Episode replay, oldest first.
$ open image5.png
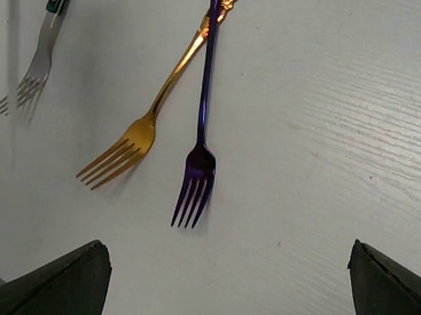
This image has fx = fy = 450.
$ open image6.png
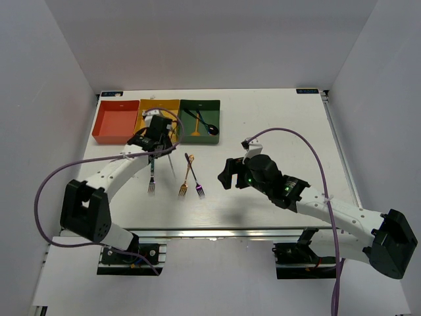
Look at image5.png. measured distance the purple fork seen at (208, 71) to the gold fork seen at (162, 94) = 1.6 inches.
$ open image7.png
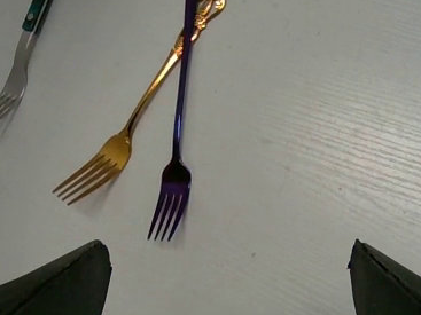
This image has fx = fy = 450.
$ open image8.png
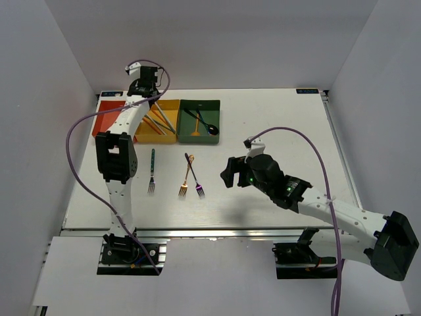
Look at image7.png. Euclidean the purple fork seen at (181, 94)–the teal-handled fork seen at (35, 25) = 6.5 inches.
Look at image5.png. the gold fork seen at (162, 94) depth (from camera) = 13.8 inches.
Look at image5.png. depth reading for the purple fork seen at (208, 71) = 13.2 inches.
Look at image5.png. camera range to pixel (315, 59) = 12.0 inches.
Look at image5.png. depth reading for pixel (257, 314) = 11.2 inches.
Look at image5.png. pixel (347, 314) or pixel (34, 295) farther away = Pixel (347, 314).
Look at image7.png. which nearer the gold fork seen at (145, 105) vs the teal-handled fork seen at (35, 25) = The gold fork.
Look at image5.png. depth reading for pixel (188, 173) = 12.8 inches.
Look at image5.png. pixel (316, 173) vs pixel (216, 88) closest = Pixel (316, 173).
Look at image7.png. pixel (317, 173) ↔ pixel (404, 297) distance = 8.0 inches.
